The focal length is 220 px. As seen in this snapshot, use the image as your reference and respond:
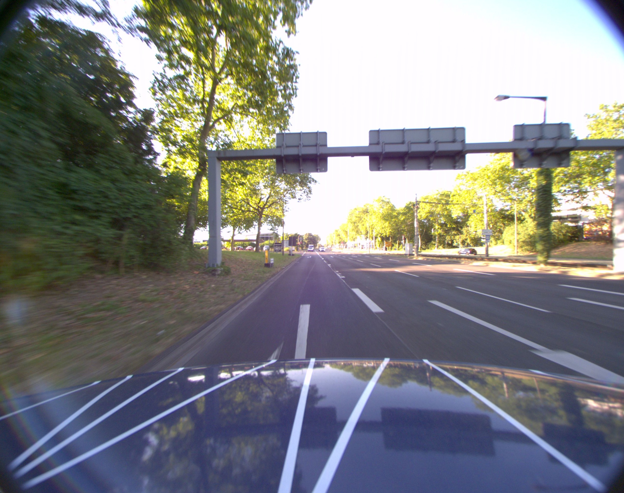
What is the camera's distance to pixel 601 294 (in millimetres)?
6301

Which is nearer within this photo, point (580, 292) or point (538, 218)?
point (580, 292)

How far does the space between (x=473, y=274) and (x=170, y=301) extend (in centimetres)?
1272

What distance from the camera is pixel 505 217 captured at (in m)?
49.2

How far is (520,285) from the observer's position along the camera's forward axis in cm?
777

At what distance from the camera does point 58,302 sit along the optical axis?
4.51 m

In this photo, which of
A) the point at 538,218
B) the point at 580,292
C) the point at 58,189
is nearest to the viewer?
the point at 58,189

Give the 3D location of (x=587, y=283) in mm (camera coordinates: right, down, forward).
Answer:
(10057, 1254, 8034)

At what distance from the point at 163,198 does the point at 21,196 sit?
3027 millimetres

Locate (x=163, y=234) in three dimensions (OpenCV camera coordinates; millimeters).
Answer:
(-5058, -503, 7412)

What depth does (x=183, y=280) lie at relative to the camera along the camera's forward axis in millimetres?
8361

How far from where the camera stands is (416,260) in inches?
838

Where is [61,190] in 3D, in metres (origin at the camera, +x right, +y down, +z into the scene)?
(-6.82, -1.59, 5.94)

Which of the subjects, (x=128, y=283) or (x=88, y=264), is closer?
(x=88, y=264)

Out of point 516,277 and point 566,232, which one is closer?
point 516,277

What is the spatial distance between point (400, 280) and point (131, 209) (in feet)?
33.7

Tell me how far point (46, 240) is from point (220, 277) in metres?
5.70

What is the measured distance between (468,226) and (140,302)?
77.5 m

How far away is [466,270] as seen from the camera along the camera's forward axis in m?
12.4

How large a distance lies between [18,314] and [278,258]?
70.3 feet

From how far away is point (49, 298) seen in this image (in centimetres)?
453

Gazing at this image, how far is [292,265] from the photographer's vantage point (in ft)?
66.7

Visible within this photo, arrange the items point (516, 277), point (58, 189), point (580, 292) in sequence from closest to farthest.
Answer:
point (58, 189) < point (580, 292) < point (516, 277)
